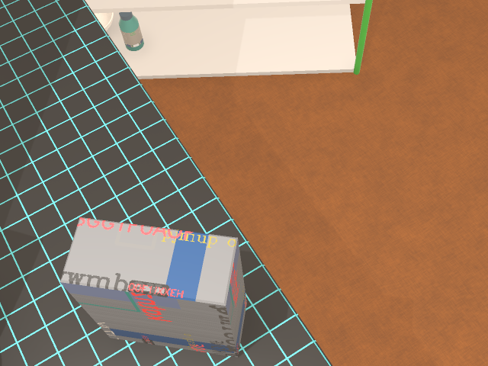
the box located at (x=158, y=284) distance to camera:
0.257 m.
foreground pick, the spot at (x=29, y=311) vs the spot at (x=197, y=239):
The spot at (x=197, y=239).
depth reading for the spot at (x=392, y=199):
1.346 m.
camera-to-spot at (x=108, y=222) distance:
0.272 m.
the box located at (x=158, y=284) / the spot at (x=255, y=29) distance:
1.388 m.
